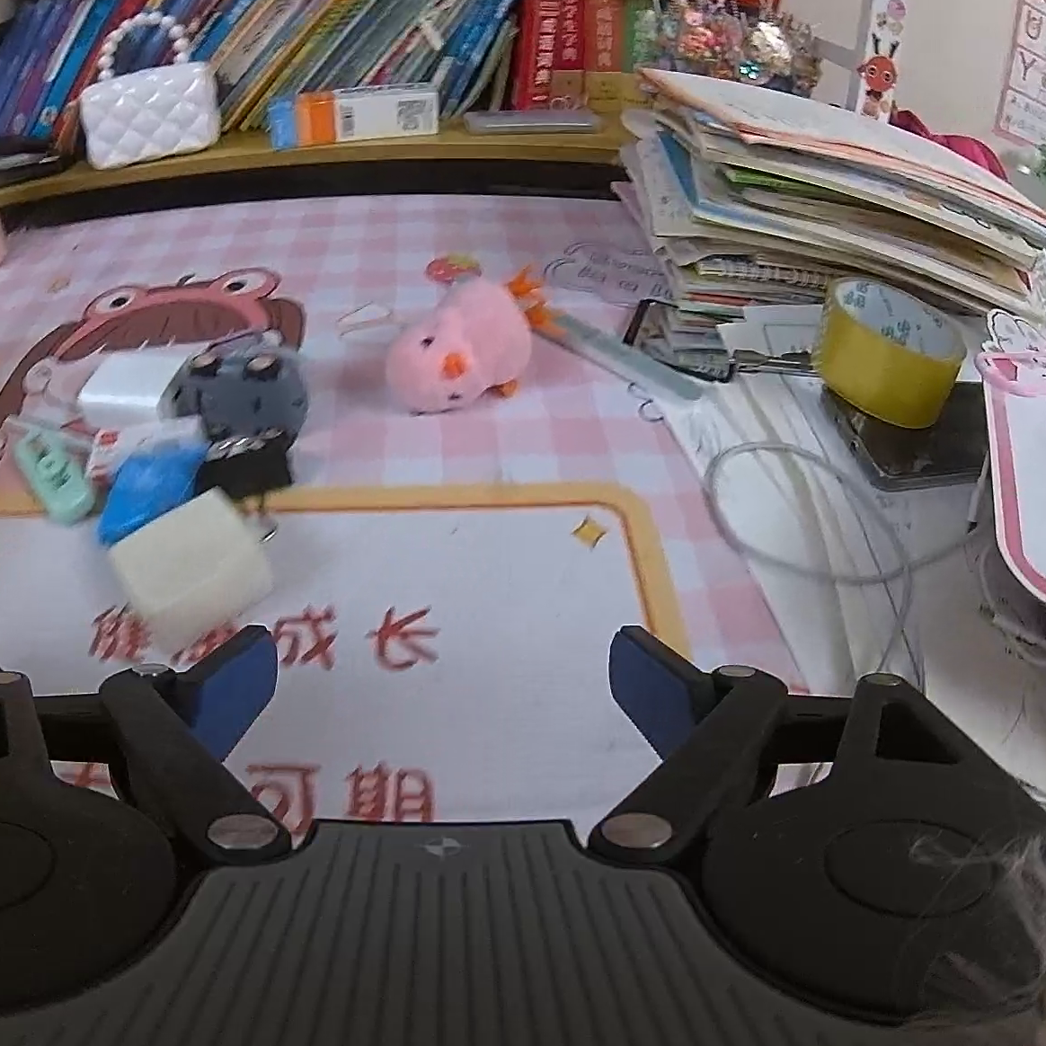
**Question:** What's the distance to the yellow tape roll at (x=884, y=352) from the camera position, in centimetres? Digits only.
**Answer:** 28.5

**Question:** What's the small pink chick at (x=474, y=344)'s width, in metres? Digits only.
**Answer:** 0.046

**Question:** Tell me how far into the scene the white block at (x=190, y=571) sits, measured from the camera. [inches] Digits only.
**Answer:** 9.2

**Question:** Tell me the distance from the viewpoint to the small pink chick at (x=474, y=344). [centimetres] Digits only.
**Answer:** 31.4

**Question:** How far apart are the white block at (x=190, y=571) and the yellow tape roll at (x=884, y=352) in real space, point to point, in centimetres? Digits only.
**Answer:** 33.9

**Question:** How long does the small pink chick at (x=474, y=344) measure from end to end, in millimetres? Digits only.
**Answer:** 73

